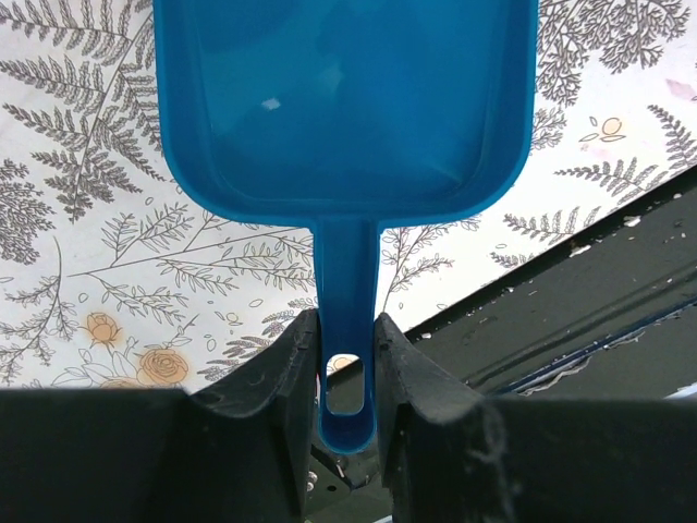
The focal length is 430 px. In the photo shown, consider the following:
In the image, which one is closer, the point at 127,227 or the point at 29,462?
the point at 29,462

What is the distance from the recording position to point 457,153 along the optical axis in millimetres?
153

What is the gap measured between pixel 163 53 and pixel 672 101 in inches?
7.70

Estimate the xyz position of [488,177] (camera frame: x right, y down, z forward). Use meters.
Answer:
(0.047, -0.030, 0.143)

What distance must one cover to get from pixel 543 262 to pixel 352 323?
0.12 meters

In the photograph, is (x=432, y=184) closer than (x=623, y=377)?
Yes

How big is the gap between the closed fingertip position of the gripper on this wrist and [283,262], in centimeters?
7.2

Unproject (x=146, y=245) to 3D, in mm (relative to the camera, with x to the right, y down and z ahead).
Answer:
(-100, -10, 207)

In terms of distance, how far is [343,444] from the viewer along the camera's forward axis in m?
0.14

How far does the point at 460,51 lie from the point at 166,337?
0.659 feet

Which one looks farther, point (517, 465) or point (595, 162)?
point (595, 162)

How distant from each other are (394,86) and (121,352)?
0.20 m

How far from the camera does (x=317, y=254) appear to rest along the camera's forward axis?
5.41 inches

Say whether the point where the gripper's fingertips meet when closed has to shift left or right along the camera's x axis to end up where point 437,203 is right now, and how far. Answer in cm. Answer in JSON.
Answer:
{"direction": "right", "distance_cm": 3.2}

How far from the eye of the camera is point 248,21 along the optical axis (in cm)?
14.4

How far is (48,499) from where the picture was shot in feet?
0.10

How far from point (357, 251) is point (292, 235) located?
0.244 feet

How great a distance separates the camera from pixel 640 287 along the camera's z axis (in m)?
0.21

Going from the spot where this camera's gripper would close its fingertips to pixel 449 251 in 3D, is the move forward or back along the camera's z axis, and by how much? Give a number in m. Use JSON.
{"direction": "forward", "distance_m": 0.058}

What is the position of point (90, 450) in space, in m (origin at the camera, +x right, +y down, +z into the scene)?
(-0.019, 0.014, 0.032)

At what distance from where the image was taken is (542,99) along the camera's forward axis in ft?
0.57

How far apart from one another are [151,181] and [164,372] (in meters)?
0.12

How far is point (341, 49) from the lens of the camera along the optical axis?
14.8 centimetres

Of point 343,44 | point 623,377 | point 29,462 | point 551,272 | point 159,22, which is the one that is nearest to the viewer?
point 29,462

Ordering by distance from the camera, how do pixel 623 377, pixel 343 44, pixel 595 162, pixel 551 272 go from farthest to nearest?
pixel 623 377 → pixel 551 272 → pixel 595 162 → pixel 343 44

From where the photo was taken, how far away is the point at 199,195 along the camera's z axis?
0.13m

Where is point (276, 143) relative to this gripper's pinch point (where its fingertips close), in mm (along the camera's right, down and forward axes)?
(-24, -63, 2)
